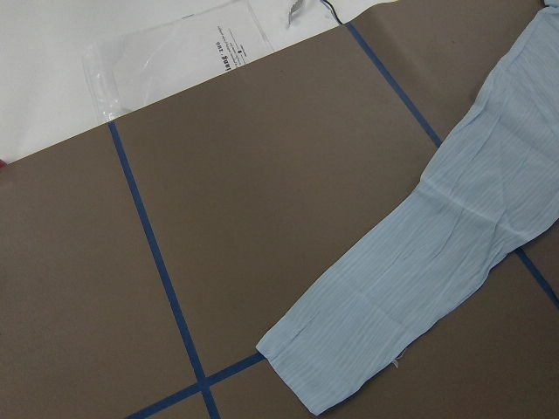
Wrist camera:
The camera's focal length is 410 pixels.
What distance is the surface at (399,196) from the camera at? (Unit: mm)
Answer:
Approx. 526 millimetres.
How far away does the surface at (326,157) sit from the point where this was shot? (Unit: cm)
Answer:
Approx. 55.6 centimetres.
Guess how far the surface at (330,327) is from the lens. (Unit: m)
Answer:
Approx. 0.468 metres.
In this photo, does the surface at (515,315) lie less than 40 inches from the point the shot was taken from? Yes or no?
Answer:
Yes.
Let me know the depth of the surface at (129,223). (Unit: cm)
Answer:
Approx. 53.9 centimetres.
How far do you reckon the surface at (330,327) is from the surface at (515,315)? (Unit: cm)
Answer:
Approx. 21.0 centimetres.
